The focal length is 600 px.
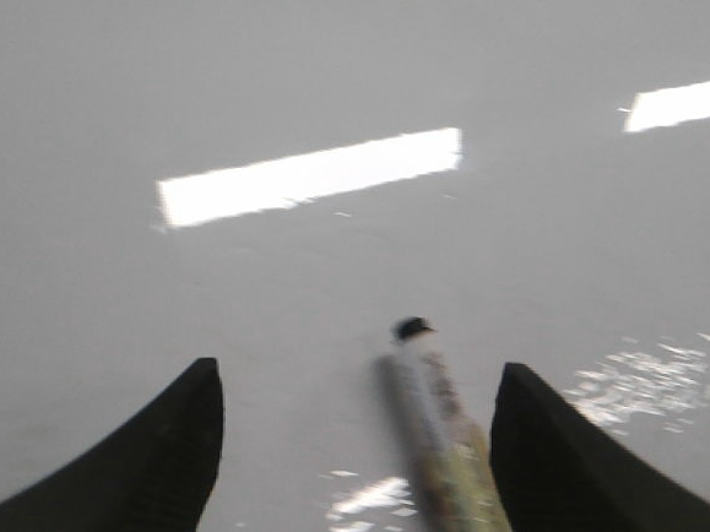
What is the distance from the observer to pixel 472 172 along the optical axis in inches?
11.17

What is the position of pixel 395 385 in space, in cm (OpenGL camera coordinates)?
(1.6, -4.7, -24.1)

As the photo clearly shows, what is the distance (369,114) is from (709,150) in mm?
200

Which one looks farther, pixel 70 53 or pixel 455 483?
pixel 70 53

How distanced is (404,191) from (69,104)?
0.141 meters

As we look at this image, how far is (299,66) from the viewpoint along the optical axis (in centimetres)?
27.3

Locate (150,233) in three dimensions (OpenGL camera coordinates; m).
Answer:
(-0.078, 0.012, -0.231)

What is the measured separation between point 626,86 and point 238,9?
0.213 m

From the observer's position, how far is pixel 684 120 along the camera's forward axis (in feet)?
1.107

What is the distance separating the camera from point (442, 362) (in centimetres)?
24.9

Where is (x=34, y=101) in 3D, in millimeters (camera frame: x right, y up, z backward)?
(-124, 64, -234)

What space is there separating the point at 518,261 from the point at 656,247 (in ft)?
0.268

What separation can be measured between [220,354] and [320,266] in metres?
0.053

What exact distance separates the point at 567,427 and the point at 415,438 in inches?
5.95

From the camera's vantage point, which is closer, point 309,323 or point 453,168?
point 309,323

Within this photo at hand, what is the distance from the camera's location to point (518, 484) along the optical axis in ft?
0.340

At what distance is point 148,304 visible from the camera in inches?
8.80

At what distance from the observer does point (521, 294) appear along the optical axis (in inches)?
10.71

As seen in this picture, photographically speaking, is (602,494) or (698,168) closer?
(602,494)

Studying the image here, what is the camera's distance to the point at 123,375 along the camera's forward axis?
0.703 ft

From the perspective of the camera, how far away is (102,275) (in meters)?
0.222

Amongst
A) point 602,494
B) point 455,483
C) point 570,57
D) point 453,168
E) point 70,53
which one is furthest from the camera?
point 570,57

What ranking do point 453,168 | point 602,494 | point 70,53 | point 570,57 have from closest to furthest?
point 602,494 < point 70,53 < point 453,168 < point 570,57
